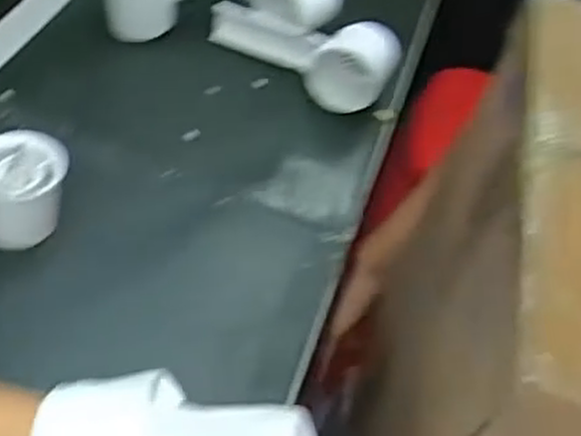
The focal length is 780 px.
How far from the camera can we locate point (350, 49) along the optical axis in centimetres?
63.8

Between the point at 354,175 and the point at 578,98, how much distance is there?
0.160m

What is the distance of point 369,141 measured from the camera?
26.10 inches

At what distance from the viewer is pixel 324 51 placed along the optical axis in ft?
2.121

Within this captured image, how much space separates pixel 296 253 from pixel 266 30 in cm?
22.5

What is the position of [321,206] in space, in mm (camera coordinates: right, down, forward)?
(22, -9, 582)

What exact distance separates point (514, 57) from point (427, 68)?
0.810m

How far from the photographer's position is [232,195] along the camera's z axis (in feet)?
1.903

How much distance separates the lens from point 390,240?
854 millimetres

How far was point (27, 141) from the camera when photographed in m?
0.492

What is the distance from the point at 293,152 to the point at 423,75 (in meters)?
0.786

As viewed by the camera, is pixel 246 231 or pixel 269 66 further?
pixel 269 66

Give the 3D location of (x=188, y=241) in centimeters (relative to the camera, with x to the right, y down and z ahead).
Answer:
(-7.3, 1.7, 55.7)

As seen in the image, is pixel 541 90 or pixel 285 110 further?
pixel 285 110

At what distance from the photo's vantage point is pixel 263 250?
1.834 ft

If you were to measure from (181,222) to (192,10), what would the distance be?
0.222m

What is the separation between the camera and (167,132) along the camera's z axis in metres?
0.613

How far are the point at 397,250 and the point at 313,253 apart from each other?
0.281m

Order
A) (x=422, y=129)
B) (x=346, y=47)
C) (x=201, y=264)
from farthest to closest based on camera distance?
(x=422, y=129)
(x=346, y=47)
(x=201, y=264)

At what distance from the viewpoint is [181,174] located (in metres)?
0.582

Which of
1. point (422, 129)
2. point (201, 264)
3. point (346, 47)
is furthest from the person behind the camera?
point (422, 129)

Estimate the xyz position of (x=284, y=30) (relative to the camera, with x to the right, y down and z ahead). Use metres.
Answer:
(-0.006, -0.163, 0.675)

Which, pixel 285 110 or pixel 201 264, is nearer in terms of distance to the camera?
pixel 201 264
